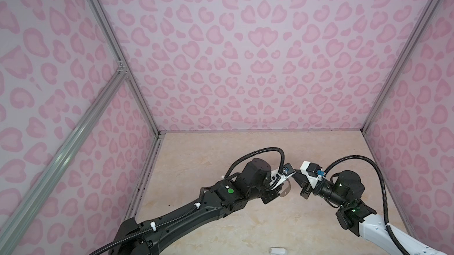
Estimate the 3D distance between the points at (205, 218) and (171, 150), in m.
0.744
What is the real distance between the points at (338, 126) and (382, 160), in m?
0.285
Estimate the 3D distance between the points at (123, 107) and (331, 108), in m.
1.009
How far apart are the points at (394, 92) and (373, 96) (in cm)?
9.7
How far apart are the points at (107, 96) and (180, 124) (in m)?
0.441
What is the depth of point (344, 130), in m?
1.236
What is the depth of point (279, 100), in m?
1.111
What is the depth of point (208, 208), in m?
0.500
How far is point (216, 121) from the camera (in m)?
1.209
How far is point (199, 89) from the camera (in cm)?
106.1
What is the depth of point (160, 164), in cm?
110.1
